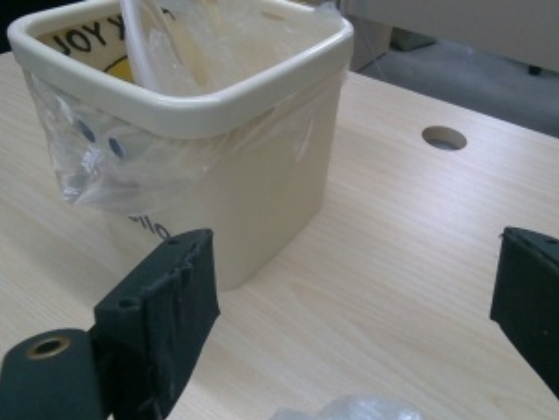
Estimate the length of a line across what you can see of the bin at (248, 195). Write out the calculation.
Actual span ≈ 17.8 cm
Edge pixels: (48, 135), (328, 158)
Span in pixels = √((328 − 48)² + (158 − 135)²) = 281 px
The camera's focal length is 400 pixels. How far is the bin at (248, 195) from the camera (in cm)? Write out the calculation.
Depth = focal length × actual span / span in pixels = 400 × 17.8 / 281 = 25.3 cm
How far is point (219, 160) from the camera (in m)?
0.198
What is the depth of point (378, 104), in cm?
48.9
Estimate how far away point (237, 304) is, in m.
0.275
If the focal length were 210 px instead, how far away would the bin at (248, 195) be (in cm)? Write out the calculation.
Depth = focal length × actual span / span in pixels = 210 × 17.8 / 281 = 13.3 cm
